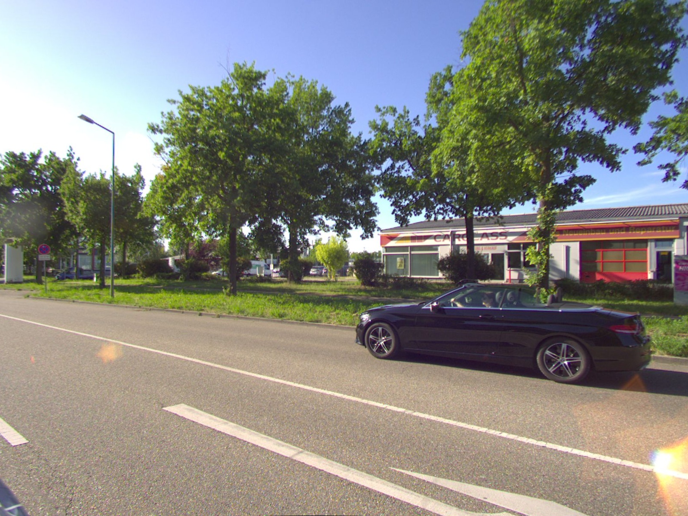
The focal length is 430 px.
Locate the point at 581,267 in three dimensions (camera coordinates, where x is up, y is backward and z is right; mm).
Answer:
(-565, -28381, 15112)

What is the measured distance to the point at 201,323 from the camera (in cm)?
1354

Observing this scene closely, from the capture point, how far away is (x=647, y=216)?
1028 inches

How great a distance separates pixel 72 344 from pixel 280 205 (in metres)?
9.39

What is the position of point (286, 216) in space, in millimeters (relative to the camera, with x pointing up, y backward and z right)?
(1703, -17803, -2417)

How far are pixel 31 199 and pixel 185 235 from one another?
19.7 meters

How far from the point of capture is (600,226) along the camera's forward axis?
90.4 feet

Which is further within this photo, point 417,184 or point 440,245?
point 440,245

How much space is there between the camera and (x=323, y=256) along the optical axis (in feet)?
130

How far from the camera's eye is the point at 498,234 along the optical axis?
31.1m

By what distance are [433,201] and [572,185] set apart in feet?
18.4

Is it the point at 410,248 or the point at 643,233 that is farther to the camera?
the point at 410,248

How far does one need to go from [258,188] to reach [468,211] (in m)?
9.15

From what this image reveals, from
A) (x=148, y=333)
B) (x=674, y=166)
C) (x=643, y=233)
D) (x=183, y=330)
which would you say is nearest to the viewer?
(x=148, y=333)

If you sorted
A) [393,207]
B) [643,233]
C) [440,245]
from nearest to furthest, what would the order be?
[393,207] < [643,233] < [440,245]

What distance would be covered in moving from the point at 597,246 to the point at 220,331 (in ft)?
83.6

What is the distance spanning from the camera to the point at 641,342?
5.87 m

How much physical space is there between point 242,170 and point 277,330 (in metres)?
6.60

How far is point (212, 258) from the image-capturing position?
59993mm

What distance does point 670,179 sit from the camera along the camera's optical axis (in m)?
15.9

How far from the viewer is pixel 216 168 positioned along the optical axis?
1581 cm

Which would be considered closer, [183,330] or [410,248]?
[183,330]

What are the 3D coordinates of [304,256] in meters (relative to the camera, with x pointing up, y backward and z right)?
(0.07, -16.99, -1.60)
